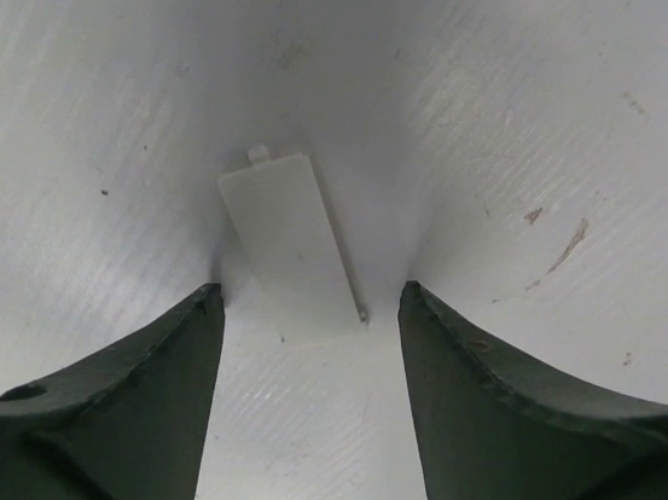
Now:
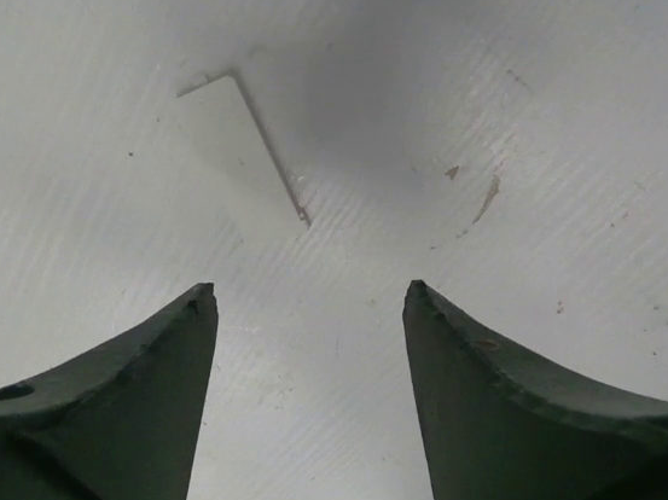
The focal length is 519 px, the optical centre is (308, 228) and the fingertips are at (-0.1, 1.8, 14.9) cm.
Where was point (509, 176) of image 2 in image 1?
[599, 219]
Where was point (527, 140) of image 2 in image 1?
[628, 177]
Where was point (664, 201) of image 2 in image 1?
out of view
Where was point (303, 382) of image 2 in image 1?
[321, 447]
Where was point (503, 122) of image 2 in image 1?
[602, 156]
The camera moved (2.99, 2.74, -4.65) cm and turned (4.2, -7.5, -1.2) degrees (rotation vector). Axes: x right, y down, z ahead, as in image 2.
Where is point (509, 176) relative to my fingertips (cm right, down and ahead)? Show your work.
Same point in image 1: (599, 219)
Lens distortion: small
Without the rotation = (599, 219) rotated by (-4.2, 7.5, 1.2) degrees = (696, 265)
Parallax in x = 696 - 509 = 187 px
Pixels from centre = 696 - 308 = 388 px
Depth = (focal length * move right - pixels from centre * move ahead) / parallax = (519 * 2.99 - 388 * (-4.65)) / 187 = (1551.81 - (-1804.2)) / 187 = 3356.01 / 187 = 17.9 cm
Right of the camera = (x - centre x) * depth / focal length = (509 - 308) * 17.9 / 519 = 6.9 cm
Down from the camera = (y - centre y) * depth / focal length = (176 - 228) * 17.9 / 519 = -1.8 cm
Offset = (right, down, depth) - fingertips = (6.9, -1.8, 17.9) - (-0.1, 1.8, 14.9) = (7.0, -3.6, 3.0) cm
Would the fingertips close on that exact spot? no
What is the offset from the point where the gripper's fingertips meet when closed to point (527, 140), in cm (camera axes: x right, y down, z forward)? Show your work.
Same point in image 1: (628, 177)
Lens distortion: small
Without the rotation = (628, 177) rotated by (-4.2, 7.5, 1.2) degrees = (730, 220)
Parallax in x = 730 - 527 = 203 px
Pixels from centre = 730 - 308 = 422 px
Depth = (focal length * move right - pixels from centre * move ahead) / parallax = (519 * 2.99 - 422 * (-4.65)) / 203 = (1551.81 - (-1962.3)) / 203 = 3514.11 / 203 = 17.3 cm
Right of the camera = (x - centre x) * depth / focal length = (527 - 308) * 17.3 / 519 = 7.3 cm
Down from the camera = (y - centre y) * depth / focal length = (140 - 228) * 17.3 / 519 = -2.9 cm
Offset = (right, down, depth) - fingertips = (7.3, -2.9, 17.3) - (-0.1, 1.8, 14.9) = (7.4, -4.7, 2.4) cm
Would the fingertips close on that exact spot? no
